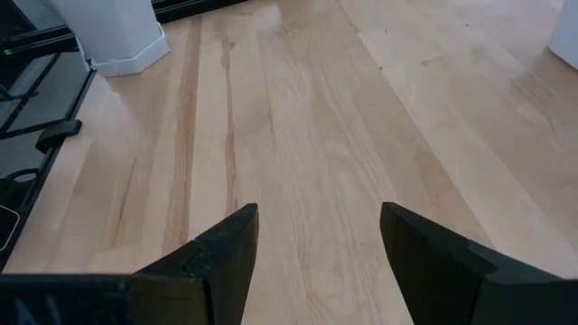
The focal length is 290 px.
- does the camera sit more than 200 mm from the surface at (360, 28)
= yes
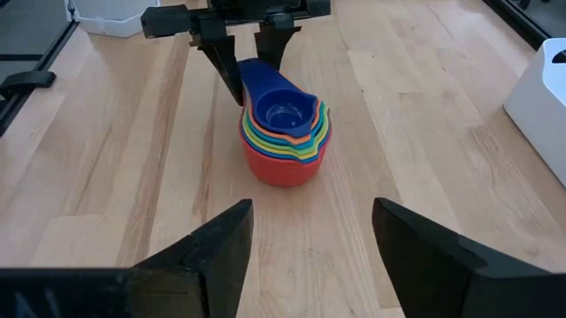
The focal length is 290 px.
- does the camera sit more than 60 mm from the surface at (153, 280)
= no
